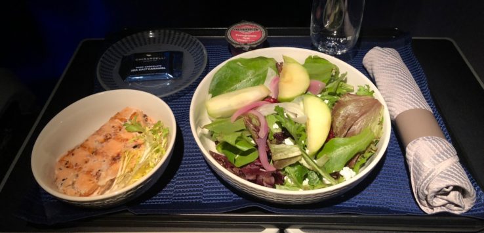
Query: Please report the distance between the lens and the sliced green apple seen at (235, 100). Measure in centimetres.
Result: 44.3 centimetres.
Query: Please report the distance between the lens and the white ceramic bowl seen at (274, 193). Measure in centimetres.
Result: 38.6 centimetres.
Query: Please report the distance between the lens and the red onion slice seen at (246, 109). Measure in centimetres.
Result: 43.7 centimetres.
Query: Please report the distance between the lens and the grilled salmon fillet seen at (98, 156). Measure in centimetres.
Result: 44.6 centimetres.
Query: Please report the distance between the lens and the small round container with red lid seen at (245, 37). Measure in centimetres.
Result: 55.2 centimetres.
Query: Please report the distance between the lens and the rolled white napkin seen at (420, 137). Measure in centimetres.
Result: 43.5 centimetres.
